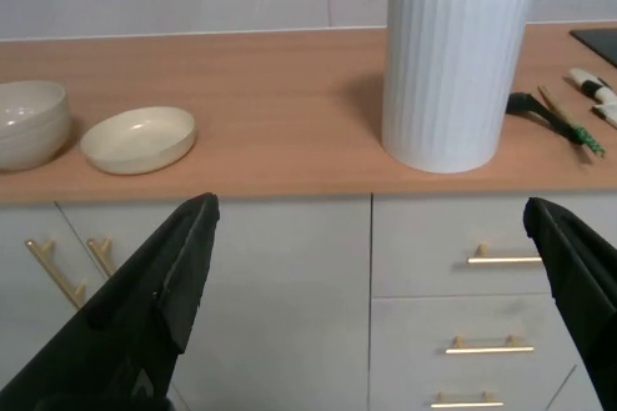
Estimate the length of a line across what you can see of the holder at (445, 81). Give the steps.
Real size ≈ 12.6 cm
Edges: (385, 78), (511, 85)
Size in the image = √((511 − 385)² + (85 − 78)²) = 126 px
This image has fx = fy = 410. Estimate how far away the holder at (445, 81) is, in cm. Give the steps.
Distance = focal length × real size / size in the image = 410 × 12.6 / 126 = 41.0 cm
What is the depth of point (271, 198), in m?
0.474
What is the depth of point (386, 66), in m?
0.441
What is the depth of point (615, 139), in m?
0.510
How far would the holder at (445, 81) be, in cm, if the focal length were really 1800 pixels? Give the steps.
Distance = focal length × real size / size in the image = 1800 × 12.6 / 126 = 180.0 cm
